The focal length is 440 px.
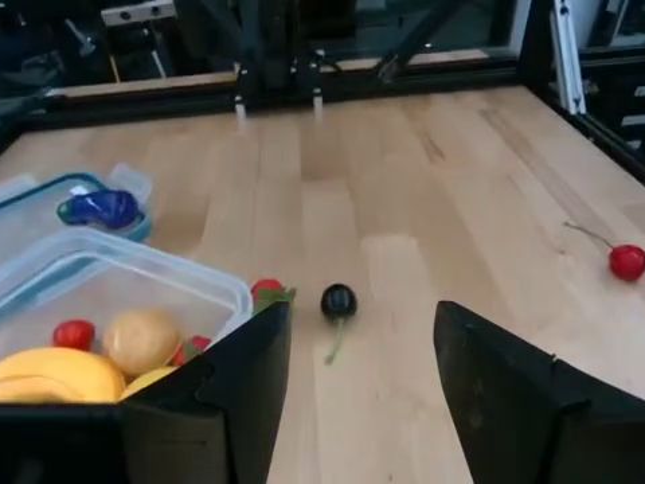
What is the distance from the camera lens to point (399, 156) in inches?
19.10

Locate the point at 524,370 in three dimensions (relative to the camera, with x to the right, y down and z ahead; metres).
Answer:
(0.032, 0.021, 0.069)

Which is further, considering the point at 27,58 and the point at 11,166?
the point at 27,58

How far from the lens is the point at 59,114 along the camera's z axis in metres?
0.605

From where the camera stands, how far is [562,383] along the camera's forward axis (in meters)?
0.065

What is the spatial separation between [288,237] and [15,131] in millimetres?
462

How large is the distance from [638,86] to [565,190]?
34.7 centimetres

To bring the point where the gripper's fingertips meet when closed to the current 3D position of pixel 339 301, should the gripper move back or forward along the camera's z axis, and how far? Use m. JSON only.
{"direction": "forward", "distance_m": 0.189}

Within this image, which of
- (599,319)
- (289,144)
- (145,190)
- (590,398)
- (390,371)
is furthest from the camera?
(289,144)

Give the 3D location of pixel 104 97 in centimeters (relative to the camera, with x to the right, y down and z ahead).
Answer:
(-32.5, -21.5, 64.8)

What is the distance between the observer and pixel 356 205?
417mm

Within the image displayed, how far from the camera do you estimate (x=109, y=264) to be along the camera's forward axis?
1.181 ft

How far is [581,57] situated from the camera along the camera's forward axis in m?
0.633

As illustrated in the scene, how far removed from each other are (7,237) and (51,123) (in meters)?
0.266

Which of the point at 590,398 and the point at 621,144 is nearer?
the point at 590,398

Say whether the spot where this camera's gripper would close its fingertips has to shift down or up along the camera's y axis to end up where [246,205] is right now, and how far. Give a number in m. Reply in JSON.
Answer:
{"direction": "up", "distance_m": 0.056}

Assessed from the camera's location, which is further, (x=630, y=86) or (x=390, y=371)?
(x=630, y=86)

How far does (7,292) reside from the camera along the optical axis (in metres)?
0.287

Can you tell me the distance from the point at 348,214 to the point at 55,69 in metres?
2.654

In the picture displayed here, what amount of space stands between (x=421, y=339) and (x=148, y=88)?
580 mm

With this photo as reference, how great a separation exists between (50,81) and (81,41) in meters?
0.526

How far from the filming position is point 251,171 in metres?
0.479

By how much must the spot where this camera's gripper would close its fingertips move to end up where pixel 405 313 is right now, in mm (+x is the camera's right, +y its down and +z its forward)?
(48, 31, 199)

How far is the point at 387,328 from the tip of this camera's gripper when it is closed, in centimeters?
19.8

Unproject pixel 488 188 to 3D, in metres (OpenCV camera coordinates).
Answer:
(0.162, -0.052, 0.424)

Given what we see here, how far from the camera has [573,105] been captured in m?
0.540

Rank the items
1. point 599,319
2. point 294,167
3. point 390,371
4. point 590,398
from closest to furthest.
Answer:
point 590,398 → point 390,371 → point 599,319 → point 294,167
